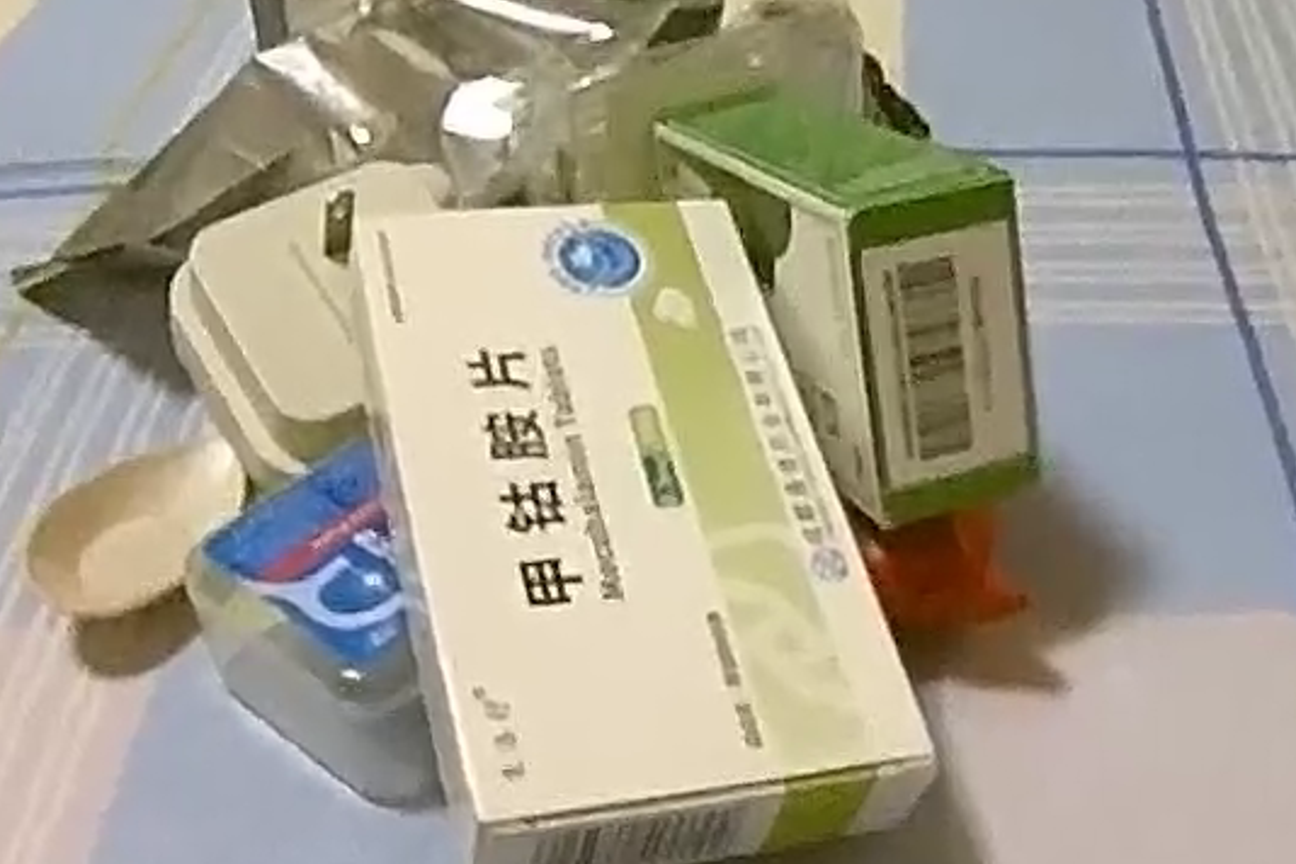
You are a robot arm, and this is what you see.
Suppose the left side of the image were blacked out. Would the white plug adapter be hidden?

Yes.

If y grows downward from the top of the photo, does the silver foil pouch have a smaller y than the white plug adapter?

Yes.

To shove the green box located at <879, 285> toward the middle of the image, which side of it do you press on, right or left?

Right.

